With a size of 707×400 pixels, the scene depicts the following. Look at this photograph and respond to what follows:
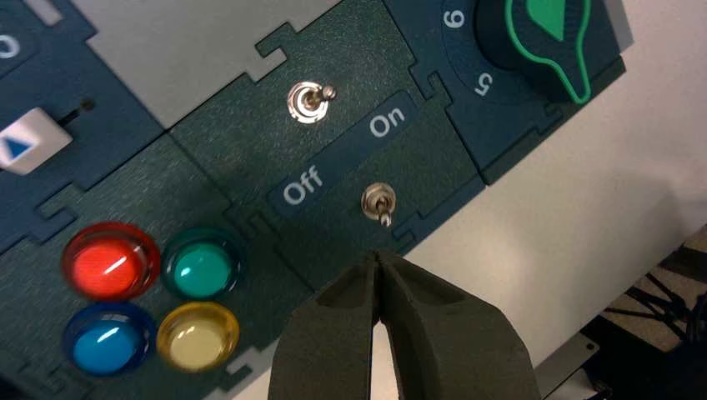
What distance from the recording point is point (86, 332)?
0.137m

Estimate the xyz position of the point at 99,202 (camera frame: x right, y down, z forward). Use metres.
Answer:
(-0.095, 0.000, 0.134)

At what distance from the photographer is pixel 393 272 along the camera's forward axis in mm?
111

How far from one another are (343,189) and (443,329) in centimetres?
9.3

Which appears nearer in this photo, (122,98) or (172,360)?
(122,98)

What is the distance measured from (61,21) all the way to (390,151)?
12.7 cm

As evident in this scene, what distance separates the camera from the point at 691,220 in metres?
0.372

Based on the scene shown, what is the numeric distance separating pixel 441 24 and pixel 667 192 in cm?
34.0

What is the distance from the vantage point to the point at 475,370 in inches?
2.72

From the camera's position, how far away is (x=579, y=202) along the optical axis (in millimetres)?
320

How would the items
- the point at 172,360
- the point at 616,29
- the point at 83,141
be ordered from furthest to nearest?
the point at 616,29 > the point at 172,360 > the point at 83,141

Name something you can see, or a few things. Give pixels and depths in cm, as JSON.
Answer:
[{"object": "green knob", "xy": [542, 33], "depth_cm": 14.7}, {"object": "white slider cap", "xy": [30, 140], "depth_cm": 11.1}, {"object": "bottom switch", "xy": [379, 202], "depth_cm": 16.5}]

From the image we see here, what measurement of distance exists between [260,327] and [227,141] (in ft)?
0.278

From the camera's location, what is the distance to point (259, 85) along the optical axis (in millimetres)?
141

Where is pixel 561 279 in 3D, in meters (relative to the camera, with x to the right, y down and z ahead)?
(0.196, 0.072, 0.337)

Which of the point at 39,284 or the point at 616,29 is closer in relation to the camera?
the point at 39,284

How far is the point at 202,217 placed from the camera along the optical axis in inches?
5.75

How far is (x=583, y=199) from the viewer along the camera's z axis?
1.051ft
